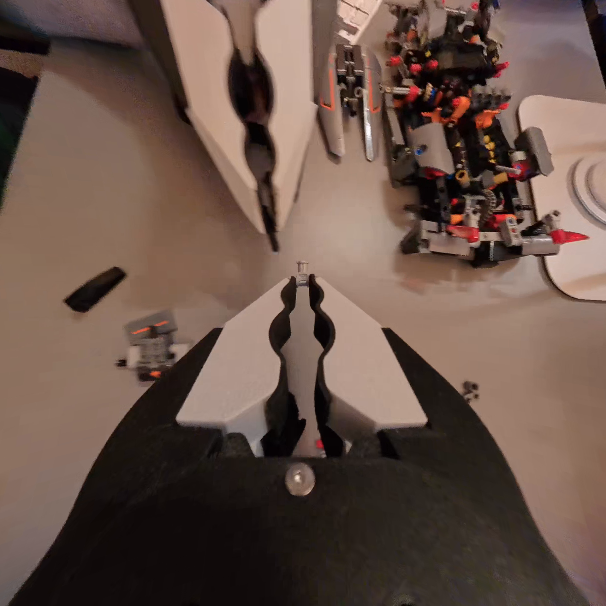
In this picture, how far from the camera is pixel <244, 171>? Approximately 12.7 centimeters.
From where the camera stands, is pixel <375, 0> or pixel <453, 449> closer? Pixel <453, 449> is closer.
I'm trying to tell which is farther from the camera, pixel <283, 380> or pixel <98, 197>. pixel <98, 197>
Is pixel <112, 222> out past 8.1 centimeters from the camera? Yes.
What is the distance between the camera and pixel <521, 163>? I'd estimate 21.2 centimeters.
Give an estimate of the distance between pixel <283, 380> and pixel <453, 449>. 4.5 centimeters or so.
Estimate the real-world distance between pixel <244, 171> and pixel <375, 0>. Looks like 33.5 centimeters.
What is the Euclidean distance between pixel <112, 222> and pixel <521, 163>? Around 33.8 centimeters, point to point.
